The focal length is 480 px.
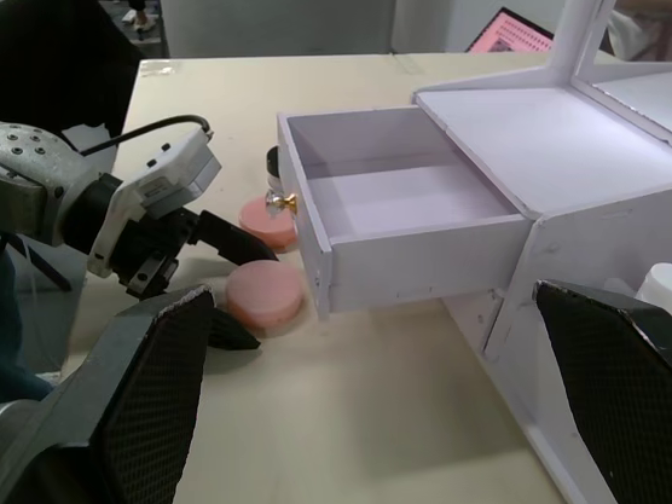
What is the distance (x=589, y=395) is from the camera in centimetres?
8.4

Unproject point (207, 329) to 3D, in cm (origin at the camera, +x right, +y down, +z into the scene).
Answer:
(-2.5, 1.5, 9.2)

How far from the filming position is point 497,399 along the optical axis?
0.934 feet

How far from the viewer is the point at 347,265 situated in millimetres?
227

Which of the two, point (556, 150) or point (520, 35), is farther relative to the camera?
point (520, 35)

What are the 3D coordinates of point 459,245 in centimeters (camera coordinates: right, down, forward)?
(6.2, -0.3, 23.8)

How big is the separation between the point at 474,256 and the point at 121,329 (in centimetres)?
20.3

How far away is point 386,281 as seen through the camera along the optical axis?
240 millimetres

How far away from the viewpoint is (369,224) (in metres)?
0.290

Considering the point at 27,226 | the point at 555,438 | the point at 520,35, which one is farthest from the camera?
the point at 520,35

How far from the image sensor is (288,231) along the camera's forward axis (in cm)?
38.5

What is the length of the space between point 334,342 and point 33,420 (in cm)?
26.1

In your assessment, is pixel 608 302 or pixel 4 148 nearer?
pixel 608 302

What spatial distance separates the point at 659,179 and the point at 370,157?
18.0 centimetres

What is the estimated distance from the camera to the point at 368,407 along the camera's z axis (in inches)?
10.84

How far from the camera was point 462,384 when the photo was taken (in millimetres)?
291

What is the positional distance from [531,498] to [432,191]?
18.9 cm

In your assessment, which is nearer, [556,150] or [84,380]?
[84,380]

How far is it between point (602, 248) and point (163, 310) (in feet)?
0.803

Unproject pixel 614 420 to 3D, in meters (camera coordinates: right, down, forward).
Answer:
(0.045, 0.027, 0.076)

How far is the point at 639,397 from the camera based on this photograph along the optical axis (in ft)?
0.230

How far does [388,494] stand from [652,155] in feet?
0.791

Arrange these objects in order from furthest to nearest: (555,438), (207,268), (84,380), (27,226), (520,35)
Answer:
1. (520,35)
2. (207,268)
3. (27,226)
4. (555,438)
5. (84,380)
